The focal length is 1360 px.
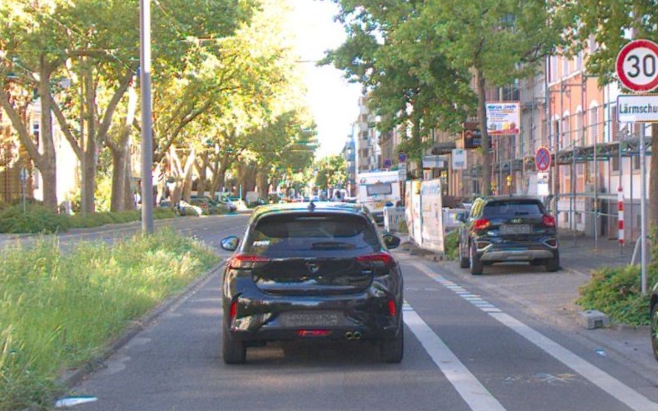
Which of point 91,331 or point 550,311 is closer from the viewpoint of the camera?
point 91,331

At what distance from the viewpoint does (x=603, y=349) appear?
14132mm

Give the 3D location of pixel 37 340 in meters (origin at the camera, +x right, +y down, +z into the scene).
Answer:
(-2.35, 1.04, 10.97)

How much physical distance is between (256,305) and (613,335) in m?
5.07

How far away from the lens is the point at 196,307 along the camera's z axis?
18.9 meters

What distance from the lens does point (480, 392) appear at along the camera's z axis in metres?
10.8

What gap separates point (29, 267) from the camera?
17.6m

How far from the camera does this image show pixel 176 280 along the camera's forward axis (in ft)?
72.6

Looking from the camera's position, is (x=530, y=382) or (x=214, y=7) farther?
(x=214, y=7)

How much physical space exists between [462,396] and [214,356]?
137 inches

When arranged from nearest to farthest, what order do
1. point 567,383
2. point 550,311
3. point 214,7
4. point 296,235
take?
1. point 567,383
2. point 296,235
3. point 550,311
4. point 214,7

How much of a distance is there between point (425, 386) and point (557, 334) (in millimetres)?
4769

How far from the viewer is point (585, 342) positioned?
1449 cm

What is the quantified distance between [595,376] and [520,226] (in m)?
15.2

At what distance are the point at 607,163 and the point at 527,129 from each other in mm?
15505

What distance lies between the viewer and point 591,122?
139 feet

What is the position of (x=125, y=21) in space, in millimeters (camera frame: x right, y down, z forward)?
(-9703, -8357, 64558)

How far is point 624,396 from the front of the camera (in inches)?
416

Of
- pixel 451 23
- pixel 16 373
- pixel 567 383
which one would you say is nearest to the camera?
pixel 16 373

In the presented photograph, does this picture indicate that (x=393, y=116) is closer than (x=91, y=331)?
No

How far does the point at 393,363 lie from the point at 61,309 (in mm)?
3294

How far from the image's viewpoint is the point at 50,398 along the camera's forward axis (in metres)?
9.94

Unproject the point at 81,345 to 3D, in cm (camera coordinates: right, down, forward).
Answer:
(-221, 120, 1217)
